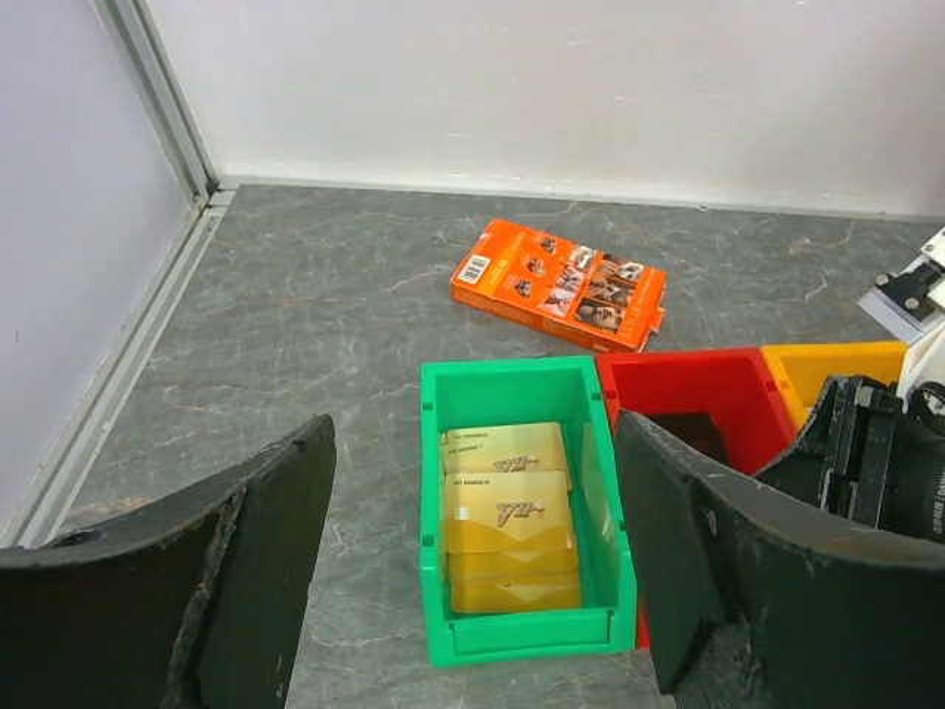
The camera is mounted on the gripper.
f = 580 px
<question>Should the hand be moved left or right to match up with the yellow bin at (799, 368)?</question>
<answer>right</answer>
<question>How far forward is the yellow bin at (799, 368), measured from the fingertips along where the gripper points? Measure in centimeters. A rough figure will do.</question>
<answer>approx. 18 cm</answer>
